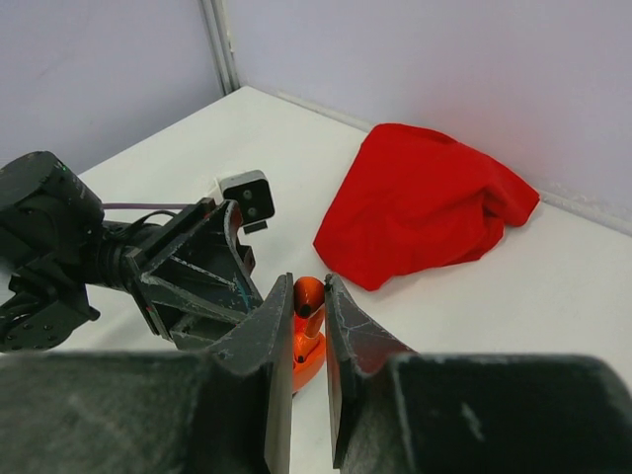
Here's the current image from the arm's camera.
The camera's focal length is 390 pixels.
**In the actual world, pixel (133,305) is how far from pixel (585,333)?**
19.4in.

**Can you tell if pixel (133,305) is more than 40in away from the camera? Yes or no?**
No.

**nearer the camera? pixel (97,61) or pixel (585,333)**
Pixel (585,333).

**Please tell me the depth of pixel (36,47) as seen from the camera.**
22.2in.

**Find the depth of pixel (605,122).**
16.6in.

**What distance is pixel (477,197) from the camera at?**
17.4in.

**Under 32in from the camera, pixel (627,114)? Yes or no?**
Yes.

